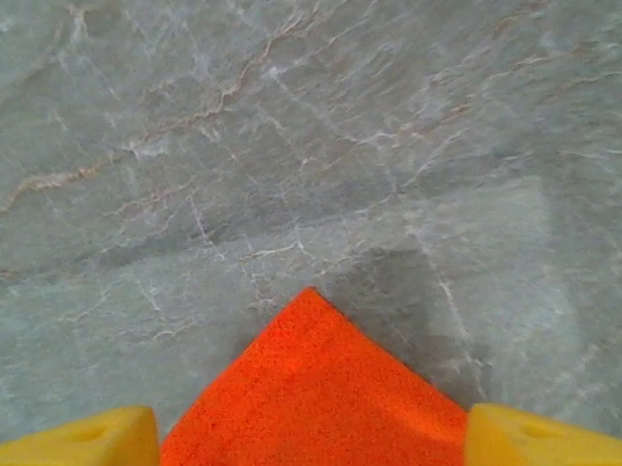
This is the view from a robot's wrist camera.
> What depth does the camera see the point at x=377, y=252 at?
14.6 centimeters
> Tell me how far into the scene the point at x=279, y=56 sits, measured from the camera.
15.4 centimeters
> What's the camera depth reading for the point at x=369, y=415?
13.8 centimeters
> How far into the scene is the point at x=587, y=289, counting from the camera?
13.8 centimeters
